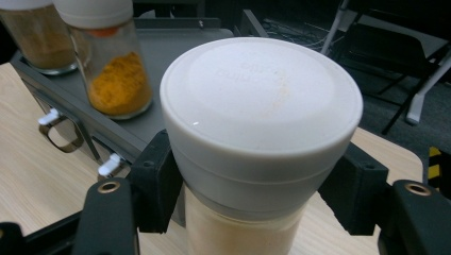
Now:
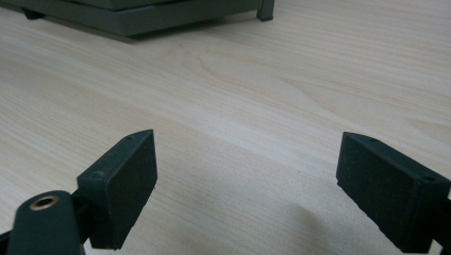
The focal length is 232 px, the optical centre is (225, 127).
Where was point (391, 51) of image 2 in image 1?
hidden
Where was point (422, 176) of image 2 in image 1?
on the gripper
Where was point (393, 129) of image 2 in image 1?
out of view
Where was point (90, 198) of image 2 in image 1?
on the gripper
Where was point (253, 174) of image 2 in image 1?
out of view
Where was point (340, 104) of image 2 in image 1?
out of view
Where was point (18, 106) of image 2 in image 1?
hidden
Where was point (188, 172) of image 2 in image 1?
out of view
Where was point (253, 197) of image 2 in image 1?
out of view
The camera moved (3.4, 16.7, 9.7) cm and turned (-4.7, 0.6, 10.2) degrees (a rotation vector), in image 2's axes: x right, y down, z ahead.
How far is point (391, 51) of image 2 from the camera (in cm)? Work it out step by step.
In image 1: hidden, so can't triangulate
Depth ≈ 26.1 cm
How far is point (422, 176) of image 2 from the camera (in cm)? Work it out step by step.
In image 1: it moves with the camera, so can't triangulate
Depth ≈ 6.7 cm
